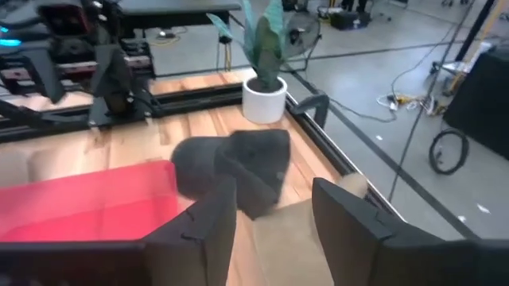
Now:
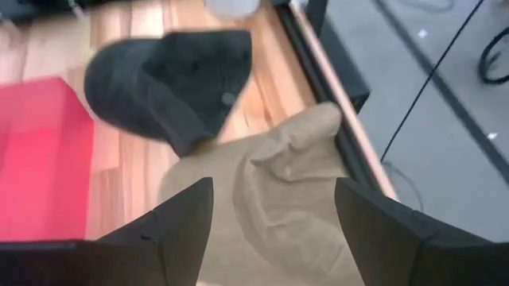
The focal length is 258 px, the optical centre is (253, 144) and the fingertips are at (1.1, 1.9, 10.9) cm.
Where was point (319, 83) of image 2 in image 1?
[342, 162]
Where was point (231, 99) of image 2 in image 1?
[282, 176]
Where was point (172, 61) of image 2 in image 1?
[241, 150]
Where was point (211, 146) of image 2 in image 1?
[274, 209]
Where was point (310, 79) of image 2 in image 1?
[332, 161]
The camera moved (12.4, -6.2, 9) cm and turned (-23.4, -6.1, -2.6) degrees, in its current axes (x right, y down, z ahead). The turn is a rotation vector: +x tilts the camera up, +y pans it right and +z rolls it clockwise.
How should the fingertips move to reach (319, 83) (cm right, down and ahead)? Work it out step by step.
Match in image 1: (342, 162)
Lens distortion: small
Corrected for the turn = (342, 162) rotated by (23.4, 6.1, 2.6) degrees = (382, 57)
Disparity in x = 382 - 319 = 63 px
Pixels from centre = 382 - 253 = 129 px
Depth = (focal length * move right - pixels from centre * move ahead) / disparity = (258 * 12.4 - 129 * 9) / 63 = (3199.2 - 1161) / 63 = 2038.2 / 63 = 32.4 cm
Right of the camera = (x - centre x) * depth / focal length = (319 - 253) * 32.4 / 258 = 8.3 cm
Down from the camera = (y - centre y) * depth / focal length = (83 - 144) * 32.4 / 258 = -7.7 cm
From the fingertips = (right, down, depth) - fingertips = (8.3, -7.7, 32.4) - (1.1, 1.9, 10.9) = (7.2, -9.6, 21.5) cm
Would the fingertips close on that exact spot? no
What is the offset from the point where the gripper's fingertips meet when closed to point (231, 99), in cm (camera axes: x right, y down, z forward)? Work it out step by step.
Match in image 1: (282, 176)
Lens distortion: small
Corrected for the turn = (282, 176) rotated by (23.4, 6.1, 2.6) degrees = (313, 70)
Disparity in x = 313 - 231 = 82 px
Pixels from centre = 313 - 253 = 60 px
Depth = (focal length * move right - pixels from centre * move ahead) / disparity = (258 * 12.4 - 60 * 9) / 82 = (3199.2 - 540) / 82 = 2659.2 / 82 = 32.4 cm
Right of the camera = (x - centre x) * depth / focal length = (231 - 253) * 32.4 / 258 = -2.8 cm
Down from the camera = (y - centre y) * depth / focal length = (99 - 144) * 32.4 / 258 = -5.7 cm
From the fingertips = (right, down, depth) - fingertips = (-2.8, -5.7, 32.4) - (1.1, 1.9, 10.9) = (-3.9, -7.6, 21.5) cm
Would the fingertips close on that exact spot? no
